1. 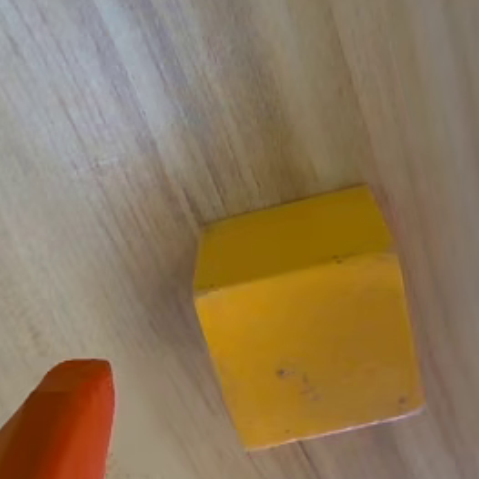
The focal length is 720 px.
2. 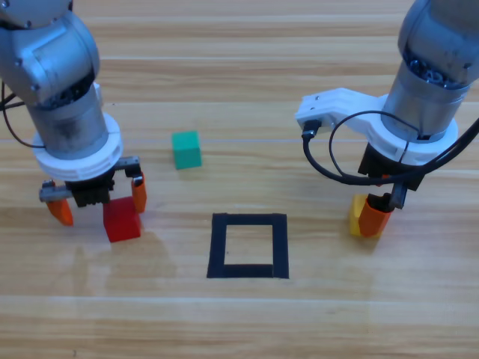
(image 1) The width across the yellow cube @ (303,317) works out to 40 mm.
